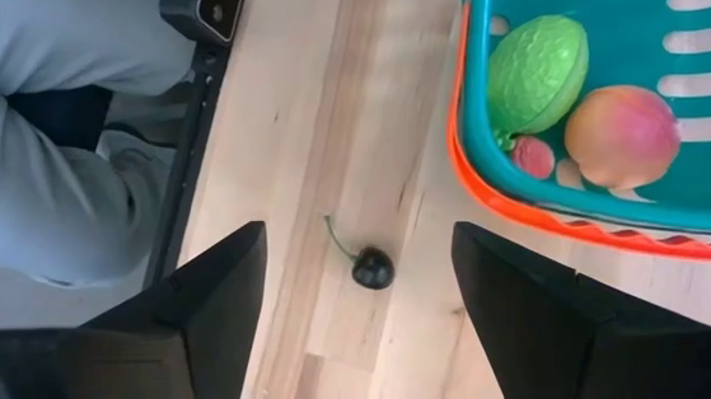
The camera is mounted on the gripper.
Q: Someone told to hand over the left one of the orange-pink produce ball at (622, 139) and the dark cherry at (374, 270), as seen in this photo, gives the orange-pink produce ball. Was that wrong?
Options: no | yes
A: yes
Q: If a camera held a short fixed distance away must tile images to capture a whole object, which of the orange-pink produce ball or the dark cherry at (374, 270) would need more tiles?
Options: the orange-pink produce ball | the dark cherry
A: the orange-pink produce ball
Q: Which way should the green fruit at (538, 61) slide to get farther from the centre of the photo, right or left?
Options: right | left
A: right
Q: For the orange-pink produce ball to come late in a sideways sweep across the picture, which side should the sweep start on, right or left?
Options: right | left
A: left
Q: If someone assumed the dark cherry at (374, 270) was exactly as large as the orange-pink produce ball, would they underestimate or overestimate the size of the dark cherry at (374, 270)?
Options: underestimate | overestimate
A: overestimate
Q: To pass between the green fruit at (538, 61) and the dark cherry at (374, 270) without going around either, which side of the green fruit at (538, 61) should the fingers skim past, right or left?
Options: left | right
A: left
